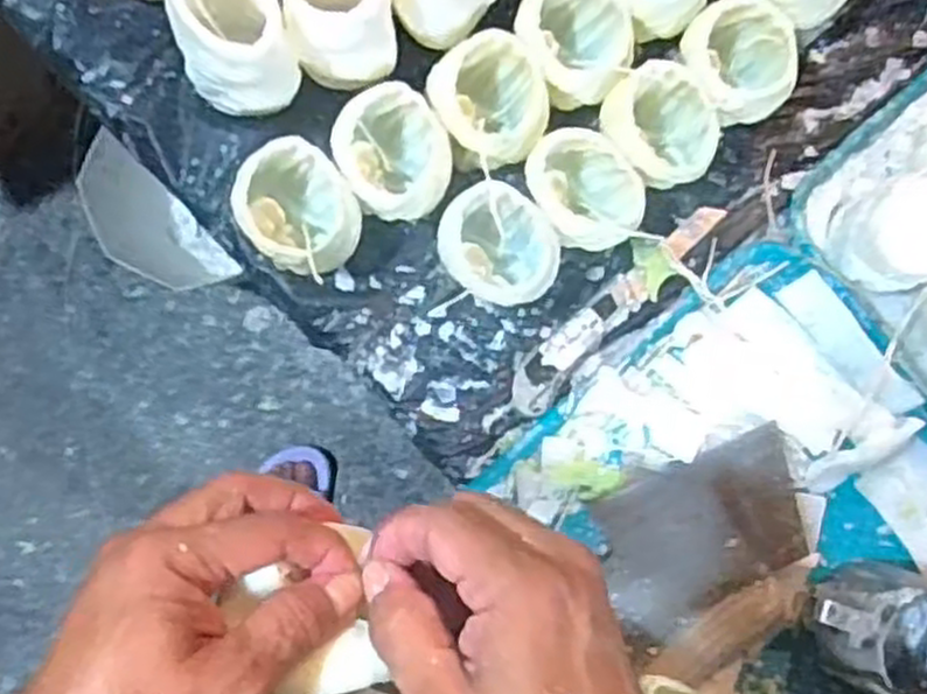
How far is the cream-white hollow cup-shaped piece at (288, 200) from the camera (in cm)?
57.0
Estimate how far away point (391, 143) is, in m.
0.559
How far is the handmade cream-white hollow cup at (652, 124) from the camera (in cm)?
61.8
